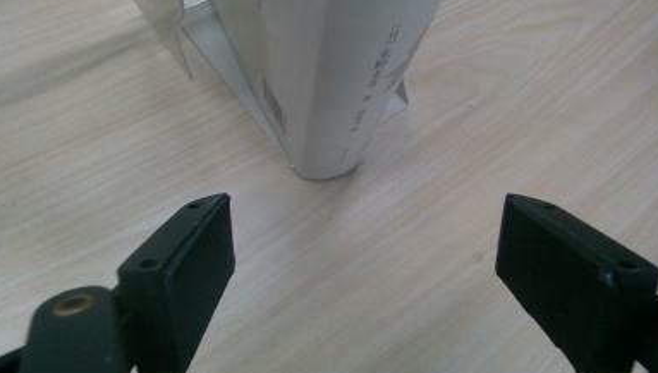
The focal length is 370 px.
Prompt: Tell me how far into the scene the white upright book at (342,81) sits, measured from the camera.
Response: Roughly 12.9 cm from the viewpoint.

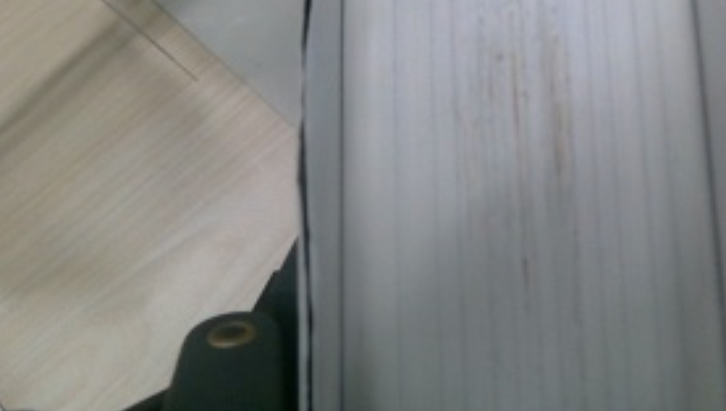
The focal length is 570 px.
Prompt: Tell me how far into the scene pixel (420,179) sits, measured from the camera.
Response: Roughly 6.6 cm from the viewpoint.

